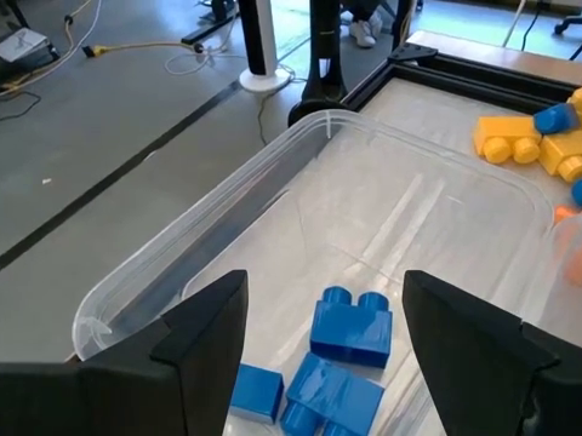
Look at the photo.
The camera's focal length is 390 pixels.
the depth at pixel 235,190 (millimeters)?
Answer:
The camera is 275 millimeters from pixel 235,190.
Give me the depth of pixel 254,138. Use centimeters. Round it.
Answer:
About 194 centimeters from the camera.
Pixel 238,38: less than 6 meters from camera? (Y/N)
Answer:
Y
